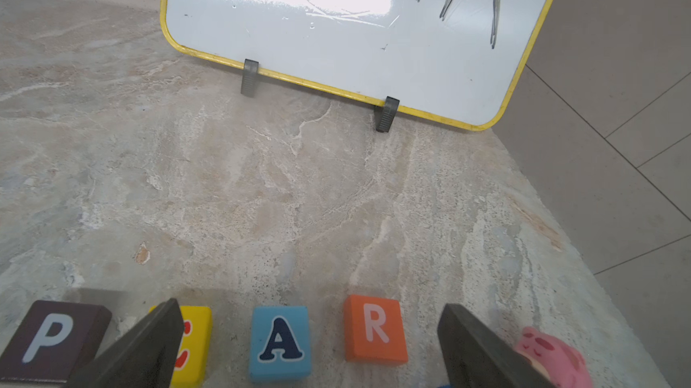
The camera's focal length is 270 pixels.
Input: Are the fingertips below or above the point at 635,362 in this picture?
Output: Above.
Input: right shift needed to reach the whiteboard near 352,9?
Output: Yes.
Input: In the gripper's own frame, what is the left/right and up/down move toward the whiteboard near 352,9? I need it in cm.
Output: 3.9 cm right, then 9.3 cm up.
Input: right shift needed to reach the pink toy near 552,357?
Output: Yes.
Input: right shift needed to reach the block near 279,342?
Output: No.
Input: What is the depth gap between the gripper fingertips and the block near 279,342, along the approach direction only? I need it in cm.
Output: Approx. 2.1 cm.
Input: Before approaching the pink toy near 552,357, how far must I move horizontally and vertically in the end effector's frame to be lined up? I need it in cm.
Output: 12.8 cm right, then 6.1 cm down.
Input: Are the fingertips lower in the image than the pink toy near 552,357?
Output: No.
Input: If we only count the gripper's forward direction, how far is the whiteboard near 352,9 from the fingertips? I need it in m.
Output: Approx. 0.225 m.
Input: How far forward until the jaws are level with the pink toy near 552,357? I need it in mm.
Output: Approx. 23 mm.
